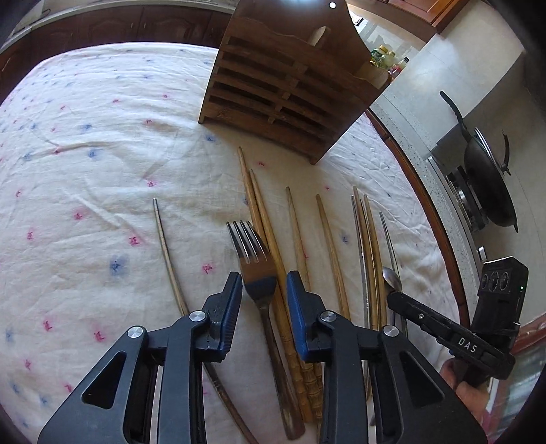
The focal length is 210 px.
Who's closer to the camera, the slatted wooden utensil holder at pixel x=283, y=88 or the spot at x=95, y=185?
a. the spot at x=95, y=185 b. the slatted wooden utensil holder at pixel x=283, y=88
a
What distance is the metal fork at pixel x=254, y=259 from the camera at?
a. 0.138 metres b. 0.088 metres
a
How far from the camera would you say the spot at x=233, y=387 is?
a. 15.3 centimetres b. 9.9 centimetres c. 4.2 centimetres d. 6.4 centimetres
b
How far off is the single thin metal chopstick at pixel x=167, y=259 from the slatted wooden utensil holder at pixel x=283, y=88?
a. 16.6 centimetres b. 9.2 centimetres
a
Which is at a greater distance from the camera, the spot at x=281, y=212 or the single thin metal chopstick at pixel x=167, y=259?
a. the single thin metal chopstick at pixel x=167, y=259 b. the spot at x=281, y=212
b
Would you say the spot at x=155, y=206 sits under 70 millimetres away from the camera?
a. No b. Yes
a
